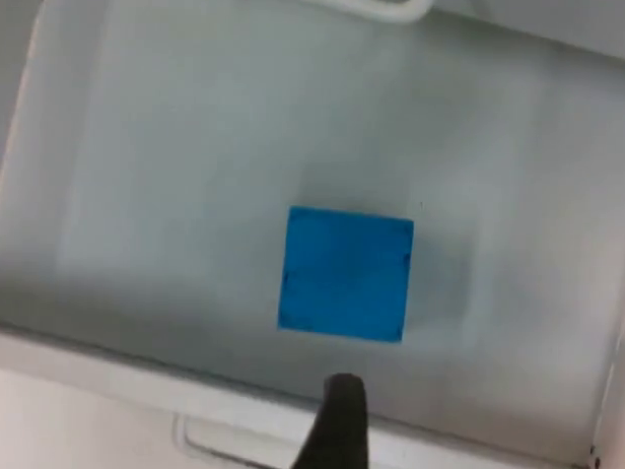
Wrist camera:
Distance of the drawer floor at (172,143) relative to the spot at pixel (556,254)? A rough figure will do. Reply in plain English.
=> In the real scene, the spot at pixel (556,254) and the drawer floor at (172,143) are separated by 20 cm, point to point.
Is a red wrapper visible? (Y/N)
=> N
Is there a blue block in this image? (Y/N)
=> Y
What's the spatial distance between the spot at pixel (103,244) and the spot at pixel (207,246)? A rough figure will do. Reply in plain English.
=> A straight line from the spot at pixel (103,244) to the spot at pixel (207,246) would be 5 cm long.
